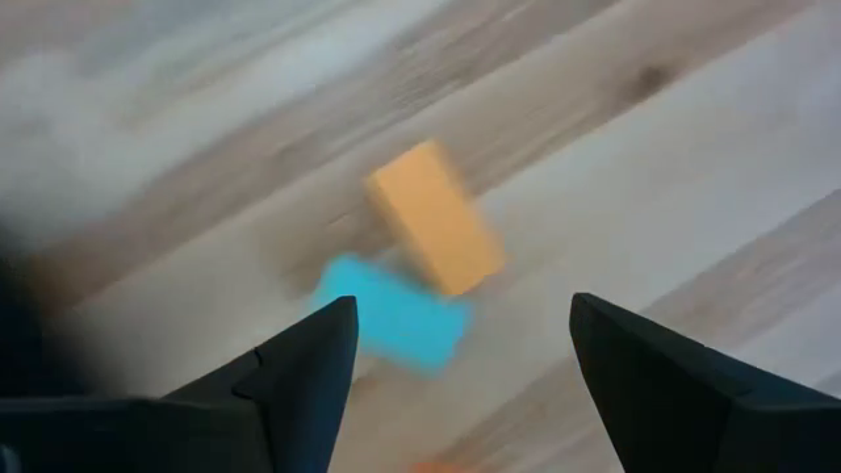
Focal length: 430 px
(1) For the next grasp on the orange block located at (x=415, y=188), shift left or shift right?
Solution: left
(2) Robot, how far forward along the gripper's pointing direction is the orange block located at (x=415, y=188) from your fingertips in inches?
Solution: 2.9
(3) I need the distance from the fingertips to the teal block located at (x=413, y=322). Use inches.
Solution: 3.0
(4) To have my jaws aim straight at the orange block located at (x=415, y=188), which way in my camera view: up or down?
Solution: up
